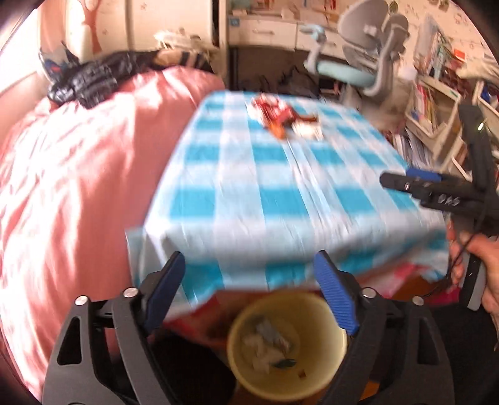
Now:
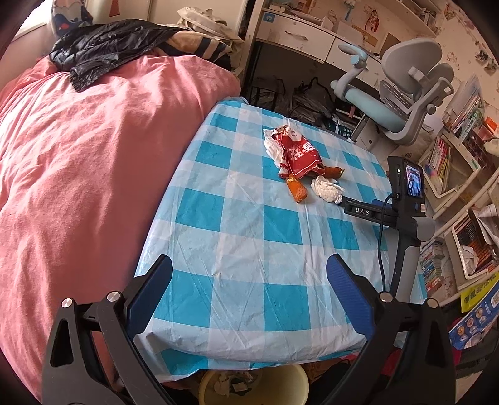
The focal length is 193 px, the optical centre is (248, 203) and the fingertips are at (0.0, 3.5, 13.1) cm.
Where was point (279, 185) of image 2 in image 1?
[264, 134]
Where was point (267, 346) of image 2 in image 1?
[269, 230]
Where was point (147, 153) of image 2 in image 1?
[157, 131]
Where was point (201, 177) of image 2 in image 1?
[201, 139]
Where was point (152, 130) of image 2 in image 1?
[159, 118]
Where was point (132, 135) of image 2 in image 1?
[144, 122]
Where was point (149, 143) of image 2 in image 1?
[158, 126]
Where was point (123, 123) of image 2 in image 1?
[136, 116]
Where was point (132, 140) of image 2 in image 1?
[144, 124]
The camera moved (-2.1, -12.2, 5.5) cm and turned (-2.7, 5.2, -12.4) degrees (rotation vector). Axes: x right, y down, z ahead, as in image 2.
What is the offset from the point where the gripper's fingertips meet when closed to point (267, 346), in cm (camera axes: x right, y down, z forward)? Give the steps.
In image 1: (269, 230)
Lens distortion: too large to triangulate
Depth ≈ 15.7 cm
Right of the camera ≈ 1.9 cm
Down from the camera ≈ 14.7 cm
From the fingertips = (right, down, depth) − fingertips = (1.9, 14.7, 15.7) − (0.0, 3.5, 13.1) = (1.9, 11.2, 2.6) cm
If I closed now, would that point be between the fingertips? no
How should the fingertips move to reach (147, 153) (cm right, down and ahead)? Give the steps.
In image 1: (157, 131)
Lens distortion: too large to triangulate
Depth ≈ 25.2 cm
Right of the camera ≈ -15.0 cm
Down from the camera ≈ -7.5 cm
From the fingertips = (right, down, depth) − fingertips = (-15.0, -7.5, 25.2) − (0.0, 3.5, 13.1) = (-15.0, -11.0, 12.1) cm
If I closed now, would that point be between the fingertips? no
